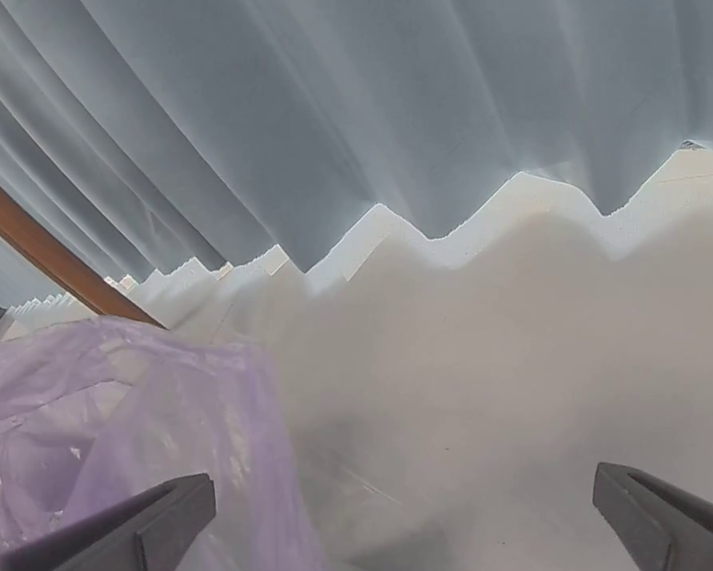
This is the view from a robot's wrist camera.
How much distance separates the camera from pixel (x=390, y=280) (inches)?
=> 19.6
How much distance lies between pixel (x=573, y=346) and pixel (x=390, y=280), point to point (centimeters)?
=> 23.6
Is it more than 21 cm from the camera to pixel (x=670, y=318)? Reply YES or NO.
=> YES.
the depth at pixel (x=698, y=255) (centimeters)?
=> 29.3
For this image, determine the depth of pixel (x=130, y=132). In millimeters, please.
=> 521
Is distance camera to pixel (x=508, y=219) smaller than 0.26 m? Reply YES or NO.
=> NO.
